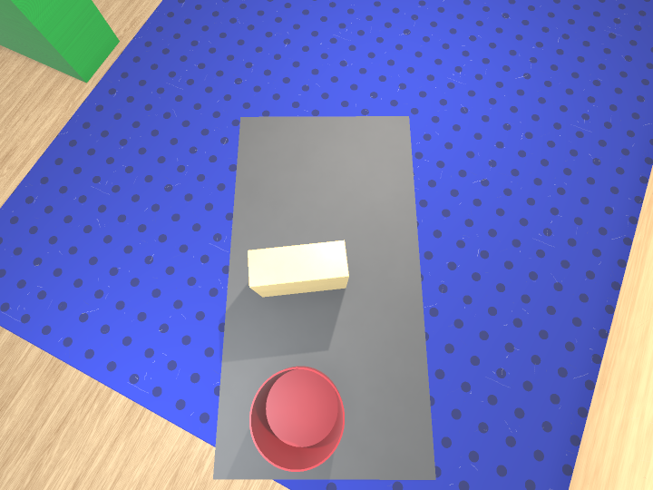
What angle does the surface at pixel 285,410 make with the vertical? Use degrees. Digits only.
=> 90
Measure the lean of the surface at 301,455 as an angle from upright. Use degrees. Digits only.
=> 3
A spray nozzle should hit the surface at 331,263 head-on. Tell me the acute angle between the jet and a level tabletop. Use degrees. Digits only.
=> 90
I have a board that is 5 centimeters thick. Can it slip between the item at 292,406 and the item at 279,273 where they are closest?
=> Yes.
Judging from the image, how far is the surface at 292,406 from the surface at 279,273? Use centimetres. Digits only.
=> 22
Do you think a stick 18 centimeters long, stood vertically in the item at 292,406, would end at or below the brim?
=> No.
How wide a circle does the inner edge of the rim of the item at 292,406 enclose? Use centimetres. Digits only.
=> 13
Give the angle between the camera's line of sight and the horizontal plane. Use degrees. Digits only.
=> 74
